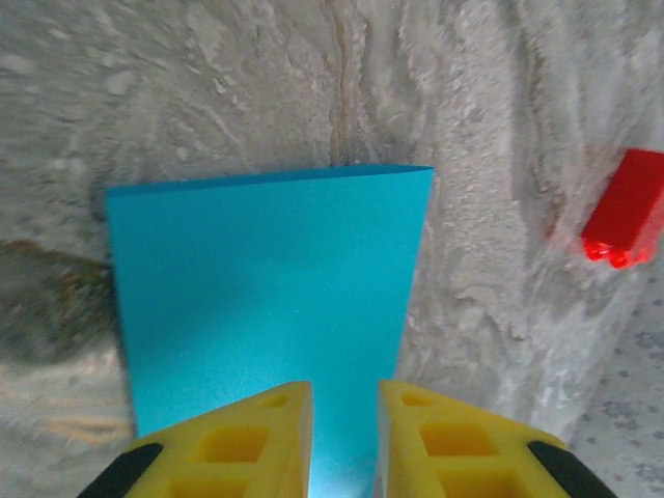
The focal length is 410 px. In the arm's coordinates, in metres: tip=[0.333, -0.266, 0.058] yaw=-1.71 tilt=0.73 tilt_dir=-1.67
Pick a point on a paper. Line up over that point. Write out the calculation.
Paper: at (259, 282)
Where the gripper would land: (270, 342)
Gap right in the picture ≈ -0.002 m
Gap up in the picture ≈ 0.020 m
Picture right, in the arm's axes = (cos(yaw), sin(yaw)) = (cos(-1.71), sin(-1.71)) = (-0.139, -0.990)
Picture up, in the arm's axes = (-sin(yaw), cos(yaw)) = (0.990, -0.139)
Move = gap right * picture right + gap up * picture up = -0.002 * (-0.139, -0.990) + 0.020 * (0.990, -0.139) = (0.020, -0.001) m
Goal = tip + move = (0.333, -0.266) + (0.020, -0.001) = (0.353, -0.267) m
Length of the move = sqrt(0.020^2 + (-0.001)^2) = 0.02002 m
Lined up to begin with (within 0.02 m)? 0.02002 >= 0.02, so no
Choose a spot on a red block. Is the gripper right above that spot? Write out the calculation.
Red block: at (624, 228)
Where the gripper would land: (270, 342)
Gap right in the picture ≈ 0.269 m
Gap up in the picture ≈ -0.031 m, after correcting for the viewing angle (in raw pixels, the point is above the landing spot)
Picture right, in the arm's axes = (cos(yaw), sin(yaw)) = (cos(-1.71), sin(-1.71)) = (-0.139, -0.990)
Picture up, in the arm's axes = (-sin(yaw), cos(yaw)) = (0.990, -0.139)
Move = gap right * picture right + gap up * picture up = 0.269 * (-0.139, -0.990) + (-0.031) * (0.990, -0.139) = (-0.068, -0.262) m
Goal = tip + move = (0.333, -0.266) + (-0.068, -0.262) = (0.265, -0.528) m
Length of the move = sqrt((-0.068)^2 + (-0.262)^2) = 0.271 m
Lined up (within 0.02 m)? 0.271 >= 0.02, so no
